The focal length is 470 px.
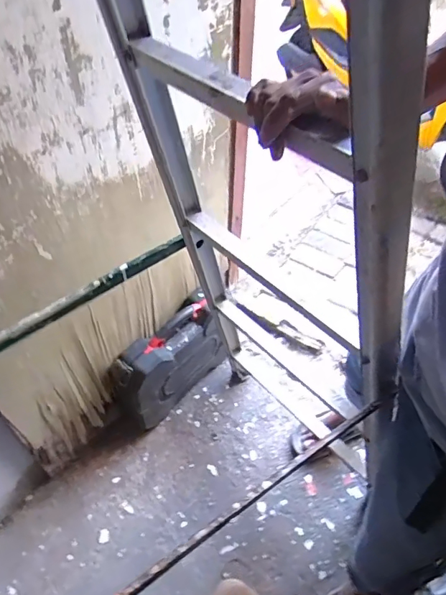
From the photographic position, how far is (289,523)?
1.223m

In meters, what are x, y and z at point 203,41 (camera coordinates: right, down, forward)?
(-0.036, -0.478, 0.878)

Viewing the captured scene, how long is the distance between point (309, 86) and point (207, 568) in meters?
1.136

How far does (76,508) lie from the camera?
124.6cm

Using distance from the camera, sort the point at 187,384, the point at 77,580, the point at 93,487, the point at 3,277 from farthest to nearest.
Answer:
the point at 187,384 > the point at 93,487 > the point at 77,580 > the point at 3,277

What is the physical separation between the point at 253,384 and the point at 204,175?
26.54 inches

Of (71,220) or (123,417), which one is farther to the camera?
(123,417)

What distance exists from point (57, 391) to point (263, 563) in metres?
0.658

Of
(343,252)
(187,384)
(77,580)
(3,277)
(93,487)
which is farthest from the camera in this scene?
(343,252)

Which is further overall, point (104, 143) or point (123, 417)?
point (123, 417)

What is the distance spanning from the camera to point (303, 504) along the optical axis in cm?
125.0

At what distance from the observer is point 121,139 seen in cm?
84.3

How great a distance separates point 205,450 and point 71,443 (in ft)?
1.217

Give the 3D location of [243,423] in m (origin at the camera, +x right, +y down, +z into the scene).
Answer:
(0.059, 0.373, 1.390)

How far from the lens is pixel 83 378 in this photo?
3.697 feet

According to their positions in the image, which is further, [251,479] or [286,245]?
[286,245]

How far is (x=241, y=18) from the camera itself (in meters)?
0.939

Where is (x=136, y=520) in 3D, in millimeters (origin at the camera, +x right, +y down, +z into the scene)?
(-223, 577, 1211)

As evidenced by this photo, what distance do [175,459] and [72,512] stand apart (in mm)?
300

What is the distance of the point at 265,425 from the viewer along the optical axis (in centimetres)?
138.8

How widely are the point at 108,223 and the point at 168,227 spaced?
15.7cm

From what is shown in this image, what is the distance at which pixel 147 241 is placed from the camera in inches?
41.70

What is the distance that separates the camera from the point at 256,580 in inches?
44.57
